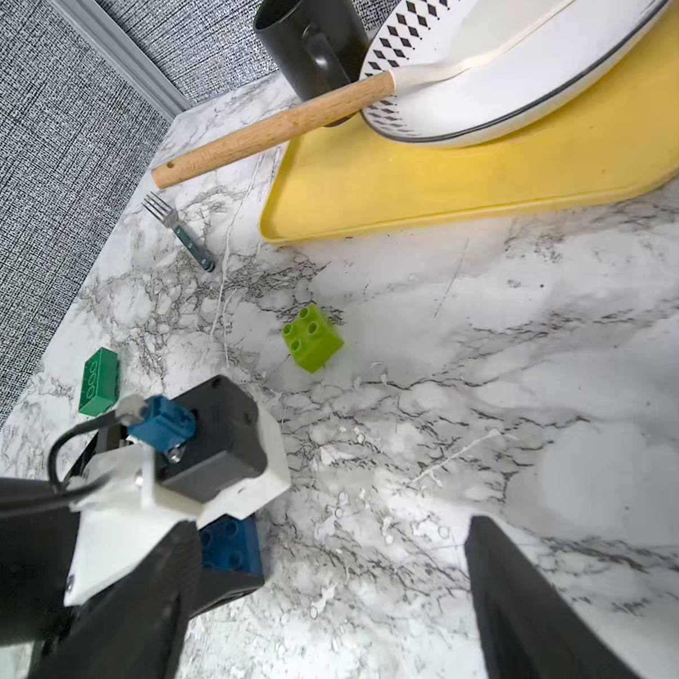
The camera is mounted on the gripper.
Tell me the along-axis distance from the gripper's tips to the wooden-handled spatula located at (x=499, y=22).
28.6cm
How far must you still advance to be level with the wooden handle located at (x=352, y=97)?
25.6cm
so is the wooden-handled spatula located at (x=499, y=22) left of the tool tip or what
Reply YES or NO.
NO
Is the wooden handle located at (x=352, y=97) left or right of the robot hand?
right
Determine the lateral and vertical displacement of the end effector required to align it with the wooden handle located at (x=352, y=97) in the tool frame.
1.4cm right; 10.5cm up
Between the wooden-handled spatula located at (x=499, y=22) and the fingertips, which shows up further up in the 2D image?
the wooden-handled spatula located at (x=499, y=22)
